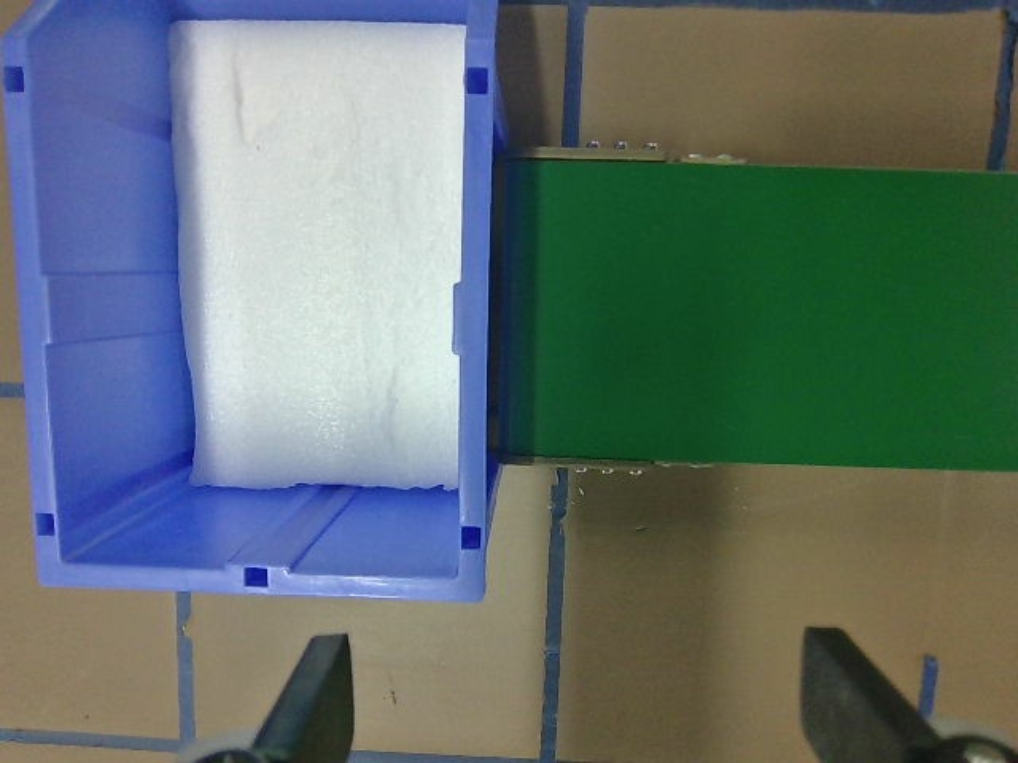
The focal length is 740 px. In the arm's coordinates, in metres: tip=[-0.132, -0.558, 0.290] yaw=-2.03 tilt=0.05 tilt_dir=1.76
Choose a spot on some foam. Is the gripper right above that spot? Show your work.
Foam: pixel (320, 127)
Where the gripper would land: (554, 440)
Gap right in the image ≈ -0.125 m
Gap up in the image ≈ 0.163 m
Image right, in the arm's axes = (cos(yaw), sin(yaw)) = (cos(-2.03), sin(-2.03)) = (-0.443, -0.896)
Image up, in the arm's axes = (-sin(yaw), cos(yaw)) = (0.896, -0.443)
Move = gap right × image right + gap up × image up = -0.125 × (-0.443, -0.896) + 0.163 × (0.896, -0.443) = (0.201, 0.040) m
Target = tip + move = (-0.132, -0.558) + (0.201, 0.040) = (0.069, -0.518) m
Distance to move = √(0.201² + 0.040²) = 0.205 m
Lined up (within 0.02 m)? 0.205 ≥ 0.02, so no
